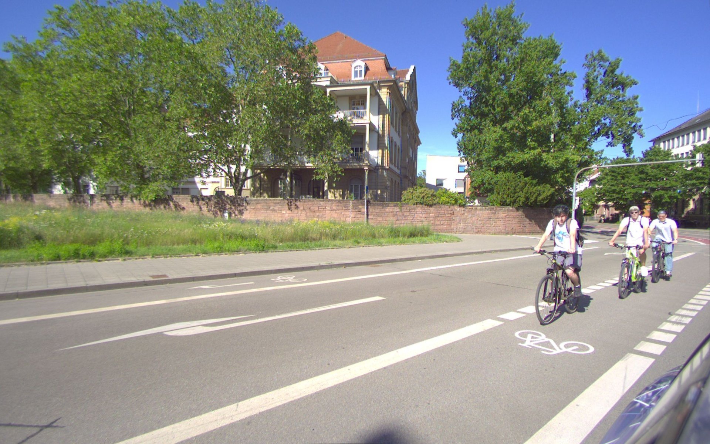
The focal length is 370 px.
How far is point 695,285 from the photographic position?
29.0 feet

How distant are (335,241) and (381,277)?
6795 mm

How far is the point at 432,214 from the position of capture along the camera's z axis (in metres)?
28.7

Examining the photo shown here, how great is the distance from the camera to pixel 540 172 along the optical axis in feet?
106

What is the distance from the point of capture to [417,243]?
17749 mm

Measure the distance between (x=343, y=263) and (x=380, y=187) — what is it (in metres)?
30.0

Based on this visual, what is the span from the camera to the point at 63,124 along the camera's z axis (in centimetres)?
3448

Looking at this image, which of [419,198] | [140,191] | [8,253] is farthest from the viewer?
[140,191]

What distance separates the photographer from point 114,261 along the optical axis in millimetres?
9780

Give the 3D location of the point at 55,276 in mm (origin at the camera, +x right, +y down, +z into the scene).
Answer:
(-6213, 1186, 7731)

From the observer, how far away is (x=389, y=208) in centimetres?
2851

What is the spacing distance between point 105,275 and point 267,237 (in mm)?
7085

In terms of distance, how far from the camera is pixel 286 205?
97.7 feet

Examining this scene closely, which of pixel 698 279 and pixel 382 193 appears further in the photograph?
pixel 382 193

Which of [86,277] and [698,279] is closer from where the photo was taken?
[86,277]

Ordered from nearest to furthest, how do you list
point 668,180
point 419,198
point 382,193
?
1. point 419,198
2. point 382,193
3. point 668,180

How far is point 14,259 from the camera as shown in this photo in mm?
8786

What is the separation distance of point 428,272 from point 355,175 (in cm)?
3212

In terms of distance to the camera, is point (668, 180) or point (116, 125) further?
point (668, 180)

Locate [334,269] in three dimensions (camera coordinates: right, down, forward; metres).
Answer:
(-0.46, 1.43, 10.55)

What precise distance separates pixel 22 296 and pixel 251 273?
172 inches

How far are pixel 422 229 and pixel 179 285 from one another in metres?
15.3

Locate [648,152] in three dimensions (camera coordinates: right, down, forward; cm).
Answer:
(6037, -1264, 7435)
